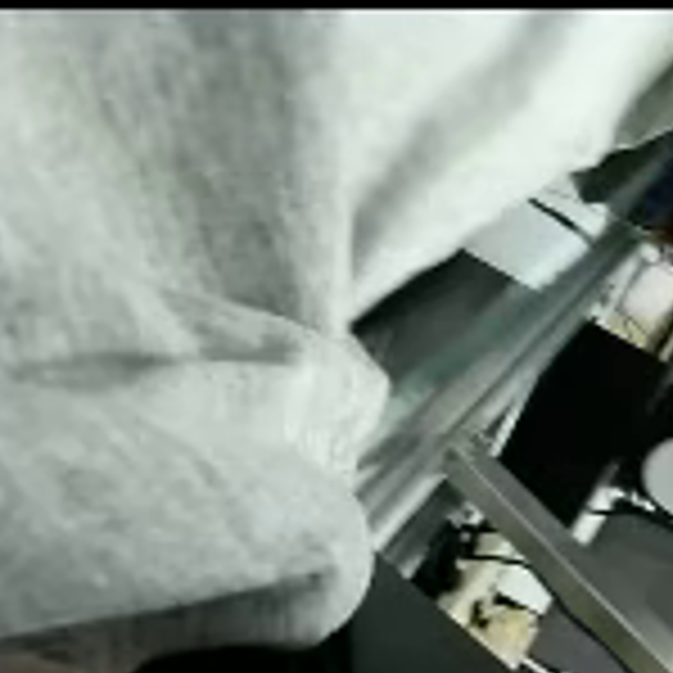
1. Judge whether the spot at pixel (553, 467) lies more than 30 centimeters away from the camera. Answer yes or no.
yes
